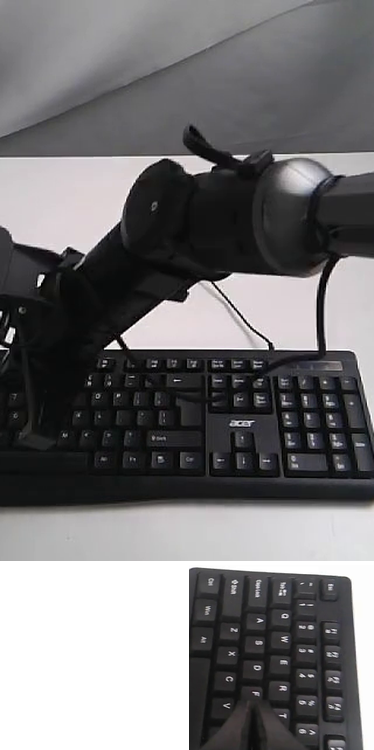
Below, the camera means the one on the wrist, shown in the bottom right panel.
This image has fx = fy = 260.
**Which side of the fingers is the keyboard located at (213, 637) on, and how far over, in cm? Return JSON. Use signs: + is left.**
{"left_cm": 2.7}

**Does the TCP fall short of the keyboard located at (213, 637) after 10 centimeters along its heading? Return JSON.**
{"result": false}

